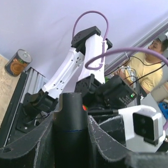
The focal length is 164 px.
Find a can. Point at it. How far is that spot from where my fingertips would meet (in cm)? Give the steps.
Where the fingertips would meet: at (71, 115), depth ≈ 14.8 cm
Can: at (18, 62), depth ≈ 69.8 cm
Forward = object depth − fingertip depth = 69.8 − 14.8 = 55.0 cm
Right of the fingertips ≈ -25.7 cm
Down from the fingertips ≈ -13.7 cm
Distance = √(forward² + right² + down²) = √(55.0² + (-25.7)² + (-13.7)²) = 62.2 cm
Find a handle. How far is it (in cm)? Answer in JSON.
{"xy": [70, 133], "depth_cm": 10.6}
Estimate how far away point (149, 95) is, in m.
2.887
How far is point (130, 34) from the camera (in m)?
0.781
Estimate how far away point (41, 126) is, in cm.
10.5
